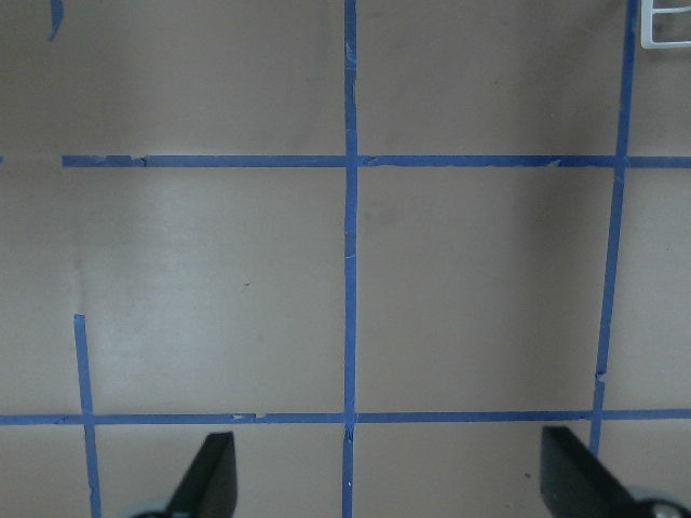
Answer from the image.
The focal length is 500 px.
Tell me the distance between the camera and the spot at pixel (586, 343). 0.471m
please estimate depth for the spot at pixel (167, 344) 0.463m
What's the z-distance of the spot at pixel (348, 283) from the camera? 0.457m
